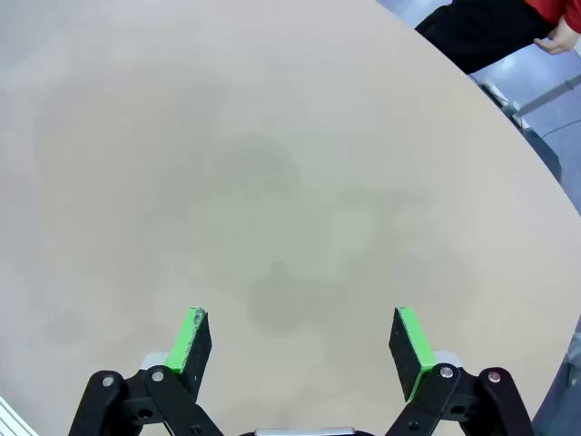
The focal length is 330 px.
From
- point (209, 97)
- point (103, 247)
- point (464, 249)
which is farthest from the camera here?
point (464, 249)

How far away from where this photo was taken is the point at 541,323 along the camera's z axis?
11.98 inches

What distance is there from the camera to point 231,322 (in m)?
0.250

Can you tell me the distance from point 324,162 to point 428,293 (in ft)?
0.503

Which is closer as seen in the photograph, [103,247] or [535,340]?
[103,247]

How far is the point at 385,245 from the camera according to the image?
0.279 meters

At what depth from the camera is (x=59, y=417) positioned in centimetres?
21.0

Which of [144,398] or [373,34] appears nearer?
[144,398]

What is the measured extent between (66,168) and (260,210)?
17.9 centimetres

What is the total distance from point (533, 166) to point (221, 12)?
40.1 cm

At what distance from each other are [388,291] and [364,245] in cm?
4.6

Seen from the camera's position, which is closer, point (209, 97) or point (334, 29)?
point (209, 97)

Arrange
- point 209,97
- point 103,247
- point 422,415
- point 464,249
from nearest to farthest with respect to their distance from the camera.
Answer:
point 422,415
point 103,247
point 209,97
point 464,249

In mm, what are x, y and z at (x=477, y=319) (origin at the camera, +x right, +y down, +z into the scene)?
(189, 96, 288)

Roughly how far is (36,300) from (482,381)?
317 millimetres

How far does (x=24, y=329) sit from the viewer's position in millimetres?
215

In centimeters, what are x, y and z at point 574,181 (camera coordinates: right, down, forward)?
(173.9, -26.7, 146.5)

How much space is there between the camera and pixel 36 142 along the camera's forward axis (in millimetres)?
236

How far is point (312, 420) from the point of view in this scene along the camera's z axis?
25.0 centimetres

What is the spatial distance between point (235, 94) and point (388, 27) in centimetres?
19.4

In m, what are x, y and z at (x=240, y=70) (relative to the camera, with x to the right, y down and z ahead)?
(-0.047, -0.141, 0.276)

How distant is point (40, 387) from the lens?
21.0cm

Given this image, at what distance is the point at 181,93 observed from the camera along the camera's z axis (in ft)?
0.867
